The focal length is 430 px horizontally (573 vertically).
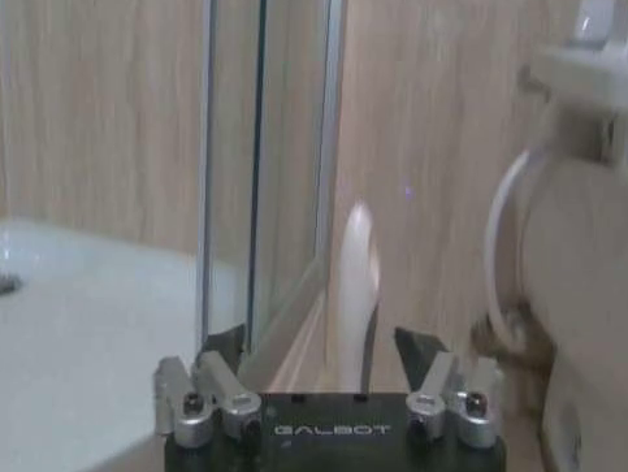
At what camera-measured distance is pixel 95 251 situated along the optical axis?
0.96 meters

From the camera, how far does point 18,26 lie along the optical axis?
997 mm

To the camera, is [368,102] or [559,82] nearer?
[559,82]

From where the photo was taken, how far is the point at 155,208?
3.178 ft

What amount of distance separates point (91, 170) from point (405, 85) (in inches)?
28.87

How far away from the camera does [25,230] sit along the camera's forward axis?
100.1 centimetres

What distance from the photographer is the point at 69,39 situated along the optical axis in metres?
0.97

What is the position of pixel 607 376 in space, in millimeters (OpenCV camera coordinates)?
(322, 115, 478)

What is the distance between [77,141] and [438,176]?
32.56 inches

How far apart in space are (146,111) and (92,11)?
0.22 metres

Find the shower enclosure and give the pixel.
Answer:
(81,325)

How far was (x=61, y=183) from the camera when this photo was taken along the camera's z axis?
1.02 meters

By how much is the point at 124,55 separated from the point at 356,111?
1.762 ft

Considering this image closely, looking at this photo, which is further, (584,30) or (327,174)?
(327,174)

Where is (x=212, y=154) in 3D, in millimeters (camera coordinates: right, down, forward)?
(-112, -67, 465)

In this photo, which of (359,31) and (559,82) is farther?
(359,31)

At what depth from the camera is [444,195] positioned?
0.83 meters

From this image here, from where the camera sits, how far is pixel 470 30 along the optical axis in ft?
2.58

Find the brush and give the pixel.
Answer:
(354, 291)
